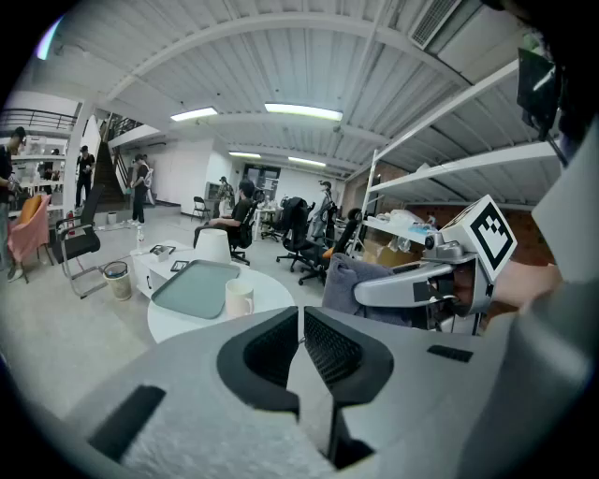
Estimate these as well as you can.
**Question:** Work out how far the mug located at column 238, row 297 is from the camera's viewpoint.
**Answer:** 0.36 m.

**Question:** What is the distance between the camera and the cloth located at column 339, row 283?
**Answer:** 0.16 m.

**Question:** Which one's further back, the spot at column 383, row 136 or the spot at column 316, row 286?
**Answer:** The spot at column 383, row 136.

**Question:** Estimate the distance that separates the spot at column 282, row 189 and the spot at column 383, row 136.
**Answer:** 3.34 m.

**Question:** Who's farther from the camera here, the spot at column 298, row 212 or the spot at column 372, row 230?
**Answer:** The spot at column 372, row 230.

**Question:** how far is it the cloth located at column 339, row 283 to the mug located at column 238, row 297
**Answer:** 0.32 m.

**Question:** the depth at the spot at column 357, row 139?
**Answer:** 2.77 m.

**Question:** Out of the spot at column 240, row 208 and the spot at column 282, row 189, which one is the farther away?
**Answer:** The spot at column 282, row 189.

